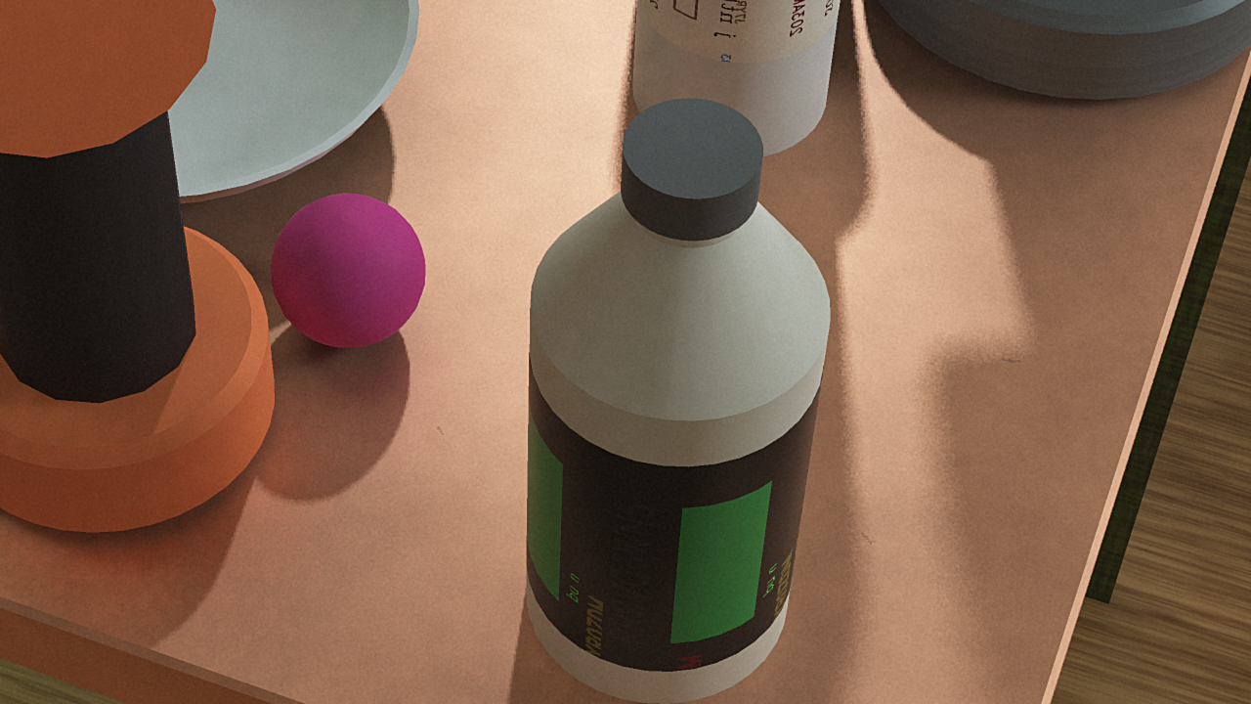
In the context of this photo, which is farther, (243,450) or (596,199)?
(596,199)

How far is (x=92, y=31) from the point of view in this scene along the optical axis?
0.557 m

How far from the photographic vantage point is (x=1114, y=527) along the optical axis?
1717 mm

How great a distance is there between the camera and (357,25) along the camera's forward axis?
0.791 metres

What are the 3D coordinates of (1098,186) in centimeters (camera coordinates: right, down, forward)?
(14.2, -5.0, 77.6)

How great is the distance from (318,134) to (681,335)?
235 millimetres

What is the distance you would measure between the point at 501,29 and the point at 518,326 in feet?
0.402

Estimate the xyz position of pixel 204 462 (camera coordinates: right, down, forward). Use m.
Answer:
(-0.110, 0.029, 0.672)

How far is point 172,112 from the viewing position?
776 mm

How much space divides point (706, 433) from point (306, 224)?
175 millimetres

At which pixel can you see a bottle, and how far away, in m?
(671, 416), 0.565 m

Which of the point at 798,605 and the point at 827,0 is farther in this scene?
the point at 827,0

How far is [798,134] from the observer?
2.561 ft

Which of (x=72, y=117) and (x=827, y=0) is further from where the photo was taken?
(x=827, y=0)

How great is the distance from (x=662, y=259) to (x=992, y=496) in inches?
7.11

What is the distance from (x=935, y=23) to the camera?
0.797 metres

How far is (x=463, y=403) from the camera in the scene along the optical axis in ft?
2.340

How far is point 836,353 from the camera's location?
730 mm
